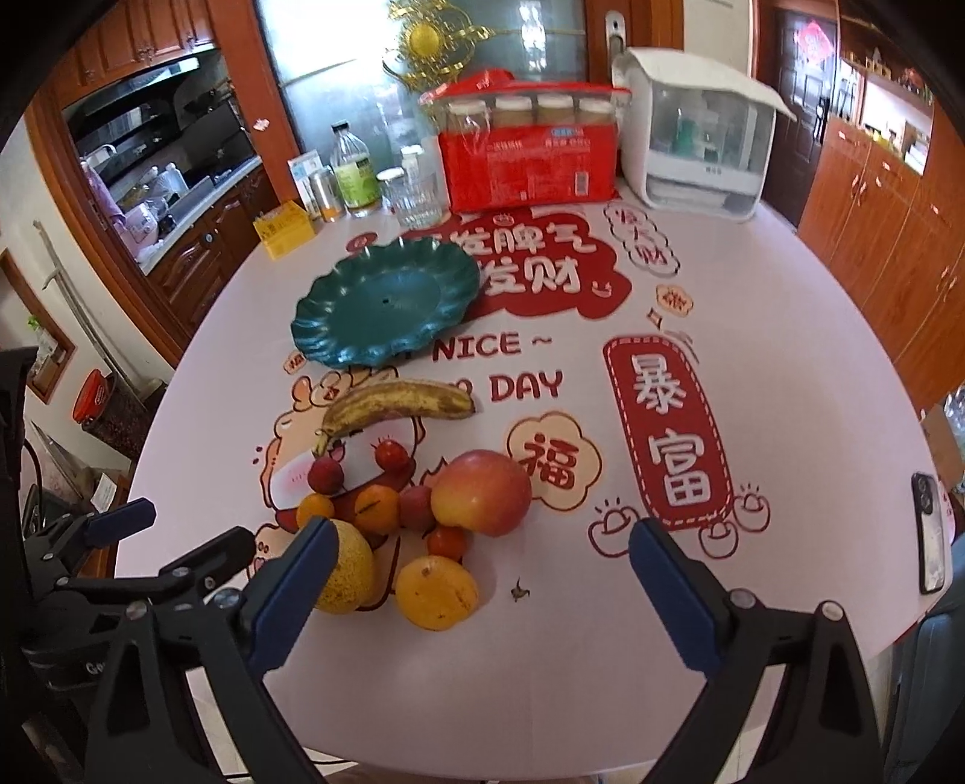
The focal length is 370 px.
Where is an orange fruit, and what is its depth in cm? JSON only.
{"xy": [377, 505], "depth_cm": 26.1}
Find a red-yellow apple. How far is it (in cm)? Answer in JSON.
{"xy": [484, 491], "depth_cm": 23.4}
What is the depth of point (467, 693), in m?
0.211
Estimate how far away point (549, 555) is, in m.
0.263
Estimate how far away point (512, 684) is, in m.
0.212
